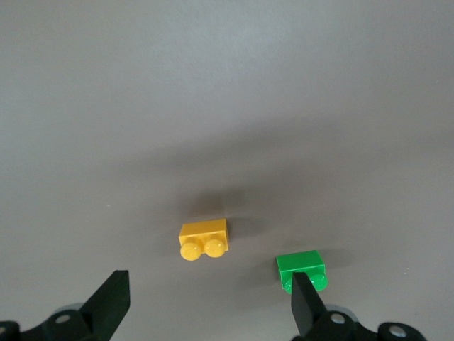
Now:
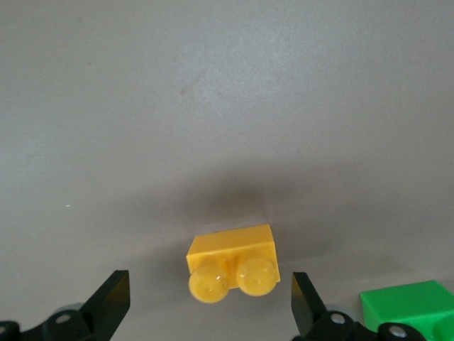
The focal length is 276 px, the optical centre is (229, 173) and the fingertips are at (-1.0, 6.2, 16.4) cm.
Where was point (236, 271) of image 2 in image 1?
[204, 245]
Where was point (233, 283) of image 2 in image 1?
[203, 250]
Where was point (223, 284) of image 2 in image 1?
[197, 251]
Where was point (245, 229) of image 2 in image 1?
[212, 221]
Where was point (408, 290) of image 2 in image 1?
[301, 255]
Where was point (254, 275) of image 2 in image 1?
[213, 247]
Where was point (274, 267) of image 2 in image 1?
[224, 244]
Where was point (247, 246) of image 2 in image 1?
[212, 232]
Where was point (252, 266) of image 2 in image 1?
[213, 243]
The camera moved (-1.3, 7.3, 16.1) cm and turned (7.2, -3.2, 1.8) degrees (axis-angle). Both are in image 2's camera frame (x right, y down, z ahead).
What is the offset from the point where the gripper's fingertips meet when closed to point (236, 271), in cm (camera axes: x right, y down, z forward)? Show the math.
In image 1: (204, 245)
Lens distortion: small
With the camera's turn undone = (204, 245) rotated by (-7.2, 3.2, -1.8) degrees = (222, 284)
Disparity in x = 222 - 236 = -14 px
Pixels from centre = 222 - 229 = -7 px
Depth = (focal length × move right - pixels from centre × move ahead) / disparity = (276 × (-1.3) - (-7) × 16.1) / (-14) = (-358.8 - (-112.7)) / (-14) = -246.1 / (-14) = 17.6 cm
Right of the camera = (x - centre x) × depth / focal length = (236 - 229) × 17.6 / 276 = 0.4 cm
Down from the camera = (y - centre y) × depth / focal length = (271 - 173) × 17.6 / 276 = 6.2 cm
Offset = (right, down, depth) - fingertips = (0.4, 6.2, 17.6) - (-1.0, 6.2, 16.4) = (1.4, 0.0, 1.2) cm
Between the fingers? maybe
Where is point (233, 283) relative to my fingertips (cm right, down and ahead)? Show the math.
In image 1: (203, 250)
Lens distortion: small
With the camera's turn undone = (203, 250) rotated by (-7.2, 3.2, -1.8) degrees = (221, 289)
Disparity in x = 221 - 233 = -12 px
Pixels from centre = 221 - 229 = -8 px
Depth = (focal length × move right - pixels from centre × move ahead) / disparity = (276 × (-1.3) - (-8) × 16.1) / (-12) = (-358.8 - (-128.8)) / (-12) = -230 / (-12) = 19.2 cm
Right of the camera = (x - centre x) × depth / focal length = (233 - 229) × 19.2 / 276 = 0.3 cm
Down from the camera = (y - centre y) × depth / focal length = (283 - 173) × 19.2 / 276 = 7.7 cm
Offset = (right, down, depth) - fingertips = (0.3, 7.7, 19.2) - (-1.0, 6.2, 16.4) = (1.3, 1.5, 2.8) cm
Between the fingers? no
